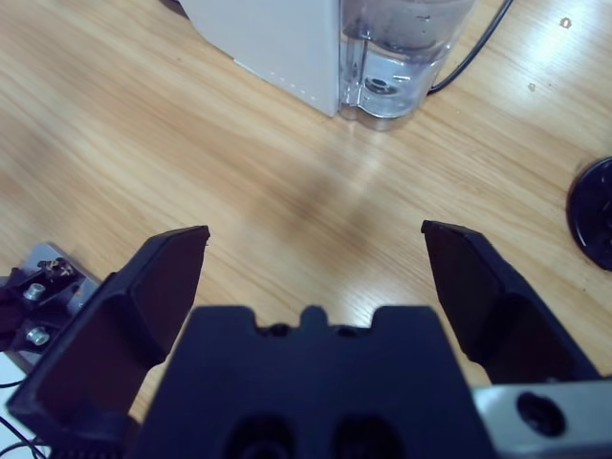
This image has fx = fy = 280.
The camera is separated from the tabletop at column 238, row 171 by 29.0cm.
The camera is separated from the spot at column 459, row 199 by 26.9cm.
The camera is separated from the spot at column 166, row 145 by 30.0cm.
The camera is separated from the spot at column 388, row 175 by 27.7cm.
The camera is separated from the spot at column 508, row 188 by 26.6cm.
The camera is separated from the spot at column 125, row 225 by 29.5cm.
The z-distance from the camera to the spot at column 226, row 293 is 28.0cm.
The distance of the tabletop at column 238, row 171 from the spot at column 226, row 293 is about 12.3cm.
